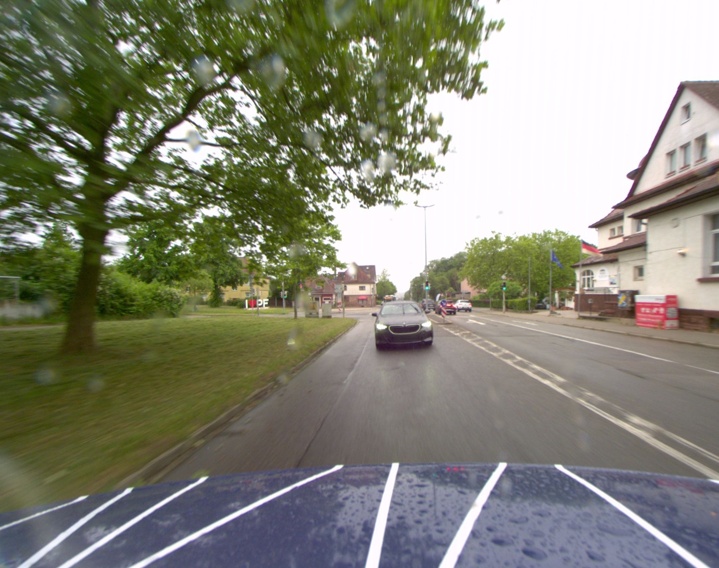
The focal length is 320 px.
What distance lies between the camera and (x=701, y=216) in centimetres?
1089

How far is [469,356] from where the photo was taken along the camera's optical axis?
8189 mm

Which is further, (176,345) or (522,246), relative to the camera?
(522,246)

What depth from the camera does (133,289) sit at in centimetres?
2195

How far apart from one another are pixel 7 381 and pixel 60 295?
13758mm

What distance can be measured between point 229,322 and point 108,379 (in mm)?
13066

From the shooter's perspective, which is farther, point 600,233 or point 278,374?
point 600,233

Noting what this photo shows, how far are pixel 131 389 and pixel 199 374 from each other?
1.19 m

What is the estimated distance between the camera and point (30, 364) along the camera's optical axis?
7.52 metres

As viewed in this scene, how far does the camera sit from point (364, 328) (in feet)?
63.6

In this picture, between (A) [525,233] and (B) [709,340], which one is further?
(A) [525,233]

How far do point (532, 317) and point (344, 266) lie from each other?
15223 mm

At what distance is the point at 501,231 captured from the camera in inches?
1659

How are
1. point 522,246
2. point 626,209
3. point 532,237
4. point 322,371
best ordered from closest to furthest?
1. point 322,371
2. point 626,209
3. point 522,246
4. point 532,237

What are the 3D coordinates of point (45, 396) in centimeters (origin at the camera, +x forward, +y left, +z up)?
(553, 488, -179)

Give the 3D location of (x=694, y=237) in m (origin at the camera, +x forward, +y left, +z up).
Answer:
(11.21, -13.25, 1.86)

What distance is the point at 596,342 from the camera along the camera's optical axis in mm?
9954

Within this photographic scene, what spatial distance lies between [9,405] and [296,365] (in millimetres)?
4586

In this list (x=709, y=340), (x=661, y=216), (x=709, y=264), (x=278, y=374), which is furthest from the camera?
(x=661, y=216)

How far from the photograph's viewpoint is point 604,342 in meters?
9.77

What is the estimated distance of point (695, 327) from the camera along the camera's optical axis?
11.0 meters

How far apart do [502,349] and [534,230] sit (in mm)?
46136

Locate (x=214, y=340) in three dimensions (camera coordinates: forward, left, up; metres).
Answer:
(11.67, 4.94, -2.01)
